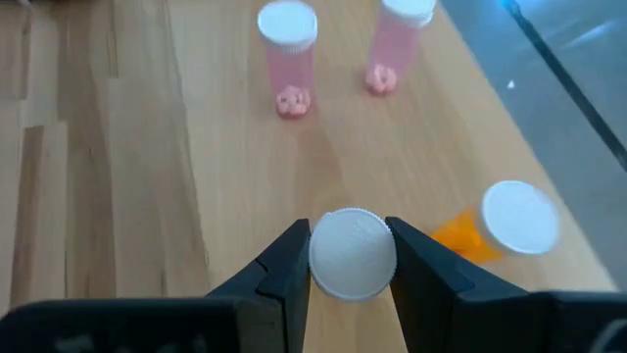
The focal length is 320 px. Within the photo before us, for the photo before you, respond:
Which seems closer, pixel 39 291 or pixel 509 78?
pixel 39 291

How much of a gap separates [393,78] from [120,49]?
371mm

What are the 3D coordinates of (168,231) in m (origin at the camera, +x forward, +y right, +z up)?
(0.307, -0.148, -0.053)

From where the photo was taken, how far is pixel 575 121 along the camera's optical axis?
140.8cm

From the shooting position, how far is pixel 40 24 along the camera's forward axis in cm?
40.4

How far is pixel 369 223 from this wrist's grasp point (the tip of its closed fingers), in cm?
1.6

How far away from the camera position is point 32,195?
31.4cm

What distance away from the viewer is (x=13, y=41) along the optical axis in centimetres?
39.0

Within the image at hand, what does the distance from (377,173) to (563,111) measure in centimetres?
167.2

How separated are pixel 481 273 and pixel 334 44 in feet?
0.622

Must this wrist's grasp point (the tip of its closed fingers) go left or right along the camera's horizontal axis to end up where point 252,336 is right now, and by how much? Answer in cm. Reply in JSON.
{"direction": "left", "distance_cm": 2.0}

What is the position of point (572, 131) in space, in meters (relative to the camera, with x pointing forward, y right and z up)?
(1.384, 1.114, 0.200)

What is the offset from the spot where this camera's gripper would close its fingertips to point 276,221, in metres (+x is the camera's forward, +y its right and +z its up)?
(0.058, -0.034, -0.005)

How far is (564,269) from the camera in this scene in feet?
0.543

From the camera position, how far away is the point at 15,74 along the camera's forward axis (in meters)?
0.371

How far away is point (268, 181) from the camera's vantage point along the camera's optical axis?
175mm

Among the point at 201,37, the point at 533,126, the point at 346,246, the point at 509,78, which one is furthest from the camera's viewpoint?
the point at 509,78

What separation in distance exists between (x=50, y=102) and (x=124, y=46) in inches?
4.25

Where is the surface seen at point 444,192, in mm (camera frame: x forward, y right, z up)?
(180, 70, -9)

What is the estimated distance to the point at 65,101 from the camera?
36.0 centimetres

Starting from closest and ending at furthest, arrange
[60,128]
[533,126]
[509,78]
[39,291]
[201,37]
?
[201,37], [39,291], [60,128], [533,126], [509,78]

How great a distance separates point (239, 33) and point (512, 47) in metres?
1.779

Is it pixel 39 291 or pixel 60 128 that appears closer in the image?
pixel 39 291

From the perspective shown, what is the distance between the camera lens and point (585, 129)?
1.391m

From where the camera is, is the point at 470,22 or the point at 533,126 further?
the point at 470,22

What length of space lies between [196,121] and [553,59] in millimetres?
1908

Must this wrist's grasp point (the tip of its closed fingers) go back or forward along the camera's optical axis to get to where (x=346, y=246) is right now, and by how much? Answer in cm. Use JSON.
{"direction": "back", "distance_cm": 1.8}
